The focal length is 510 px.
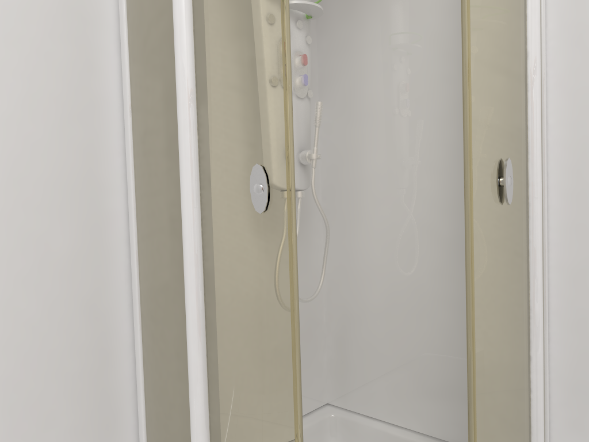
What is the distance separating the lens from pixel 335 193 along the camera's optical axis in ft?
6.64

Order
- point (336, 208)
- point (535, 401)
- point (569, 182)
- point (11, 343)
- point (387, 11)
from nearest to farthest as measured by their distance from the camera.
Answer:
point (11, 343) → point (535, 401) → point (569, 182) → point (387, 11) → point (336, 208)

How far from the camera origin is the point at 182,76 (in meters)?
1.17

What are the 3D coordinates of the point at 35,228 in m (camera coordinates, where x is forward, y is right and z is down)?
(1.28, -0.65, 0.02)

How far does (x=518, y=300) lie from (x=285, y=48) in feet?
2.71

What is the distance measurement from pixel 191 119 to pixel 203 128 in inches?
1.4

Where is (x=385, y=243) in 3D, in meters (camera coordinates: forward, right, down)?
(1.88, 0.34, 0.08)

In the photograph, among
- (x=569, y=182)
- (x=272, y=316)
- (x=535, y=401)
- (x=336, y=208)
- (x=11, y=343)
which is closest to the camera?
(x=272, y=316)

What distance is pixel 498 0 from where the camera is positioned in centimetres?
117

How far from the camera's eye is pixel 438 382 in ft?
5.80

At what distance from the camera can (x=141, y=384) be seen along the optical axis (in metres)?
1.43

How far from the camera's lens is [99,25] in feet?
4.59

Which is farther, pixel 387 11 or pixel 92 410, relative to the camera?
pixel 387 11

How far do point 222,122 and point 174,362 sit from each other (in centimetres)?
61

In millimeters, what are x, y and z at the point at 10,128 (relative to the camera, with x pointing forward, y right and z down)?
(1235, -687, -225)

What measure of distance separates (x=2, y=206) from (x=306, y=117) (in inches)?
37.0

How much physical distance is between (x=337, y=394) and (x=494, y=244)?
3.73 feet

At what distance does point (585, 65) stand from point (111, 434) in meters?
1.68

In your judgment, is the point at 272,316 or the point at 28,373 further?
the point at 28,373

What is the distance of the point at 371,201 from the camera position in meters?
1.91

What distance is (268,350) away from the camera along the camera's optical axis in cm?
114

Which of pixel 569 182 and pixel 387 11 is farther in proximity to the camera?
pixel 387 11

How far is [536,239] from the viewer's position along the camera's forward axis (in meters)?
1.30
